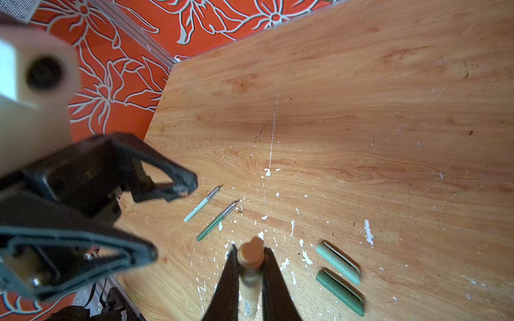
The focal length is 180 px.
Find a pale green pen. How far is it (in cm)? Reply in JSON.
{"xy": [209, 196], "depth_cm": 39.5}
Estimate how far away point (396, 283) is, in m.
0.20
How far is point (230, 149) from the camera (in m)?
0.42
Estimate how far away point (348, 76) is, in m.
0.32
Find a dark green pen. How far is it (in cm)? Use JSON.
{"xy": [231, 207], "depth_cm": 35.6}
